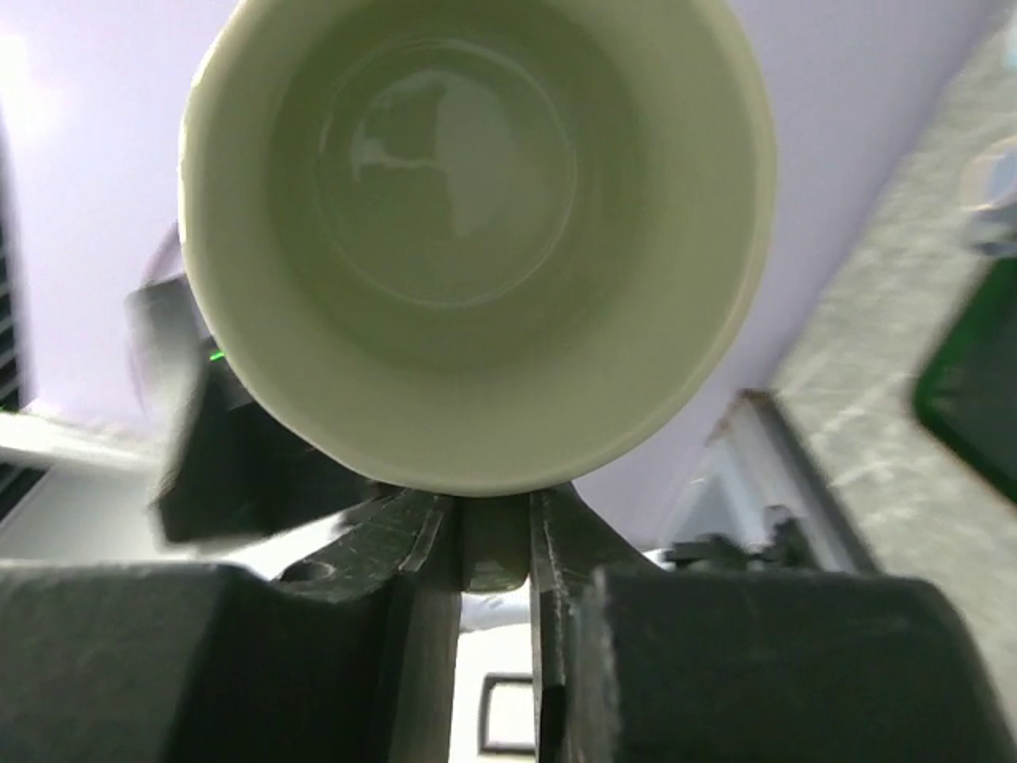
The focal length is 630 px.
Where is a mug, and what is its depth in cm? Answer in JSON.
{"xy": [474, 221], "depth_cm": 14.2}
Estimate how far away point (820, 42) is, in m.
0.567
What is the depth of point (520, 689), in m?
1.517
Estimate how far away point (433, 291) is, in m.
0.145
